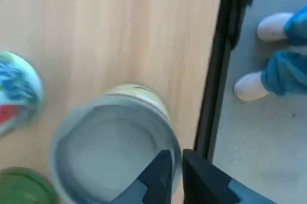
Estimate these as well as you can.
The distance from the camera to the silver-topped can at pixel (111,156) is 4.8 inches.
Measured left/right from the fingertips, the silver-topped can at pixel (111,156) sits 1.2 inches to the left.
